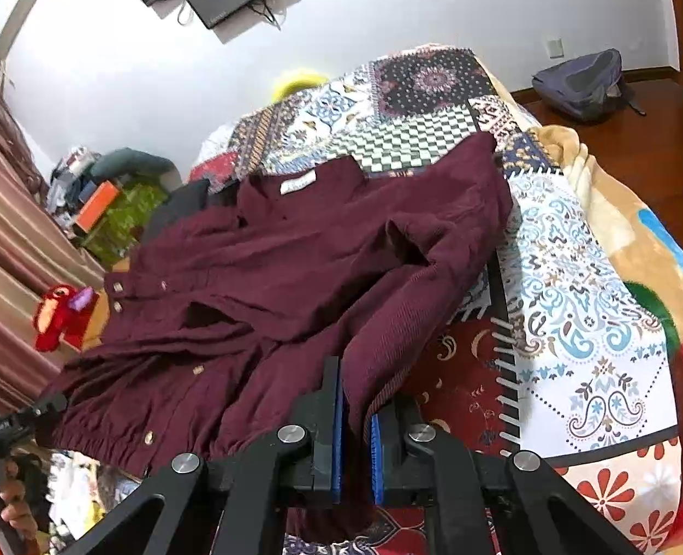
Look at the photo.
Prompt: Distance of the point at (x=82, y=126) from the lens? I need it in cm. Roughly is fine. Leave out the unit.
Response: 143

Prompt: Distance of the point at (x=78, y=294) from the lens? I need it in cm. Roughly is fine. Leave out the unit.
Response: 106

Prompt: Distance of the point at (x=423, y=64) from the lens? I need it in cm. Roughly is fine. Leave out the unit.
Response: 65

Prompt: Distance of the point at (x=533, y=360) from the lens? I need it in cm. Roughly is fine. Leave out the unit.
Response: 16

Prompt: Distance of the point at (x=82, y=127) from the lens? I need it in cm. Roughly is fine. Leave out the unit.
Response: 143

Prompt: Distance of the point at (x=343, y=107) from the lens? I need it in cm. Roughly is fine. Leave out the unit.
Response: 67

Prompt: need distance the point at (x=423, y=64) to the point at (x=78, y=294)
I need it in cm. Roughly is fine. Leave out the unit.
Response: 143

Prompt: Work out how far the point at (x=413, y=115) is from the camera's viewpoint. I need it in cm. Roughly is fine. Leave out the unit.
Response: 59

